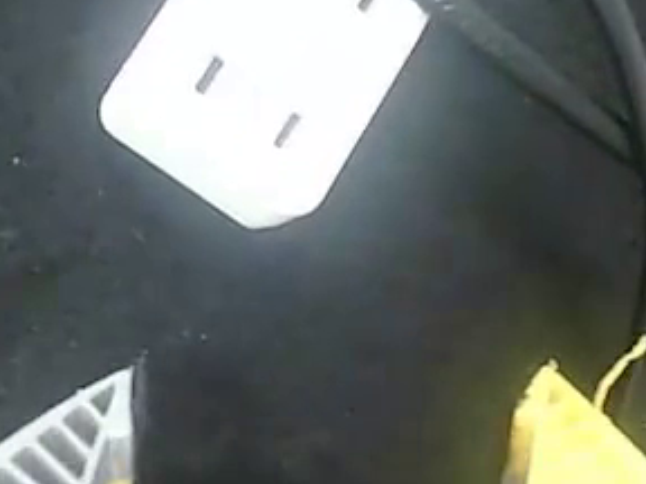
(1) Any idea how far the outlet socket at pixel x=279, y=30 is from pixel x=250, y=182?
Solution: Approximately 0.020m
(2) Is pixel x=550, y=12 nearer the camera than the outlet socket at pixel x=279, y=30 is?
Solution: No
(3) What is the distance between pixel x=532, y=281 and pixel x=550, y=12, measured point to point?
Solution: Approximately 0.044m
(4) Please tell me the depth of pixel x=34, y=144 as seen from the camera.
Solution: Approximately 0.140m
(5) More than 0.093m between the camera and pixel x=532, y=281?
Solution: Yes
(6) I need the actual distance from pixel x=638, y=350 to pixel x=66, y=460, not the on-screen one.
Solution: Approximately 0.100m
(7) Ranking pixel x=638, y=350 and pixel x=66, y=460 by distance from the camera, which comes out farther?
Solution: Pixel x=638, y=350
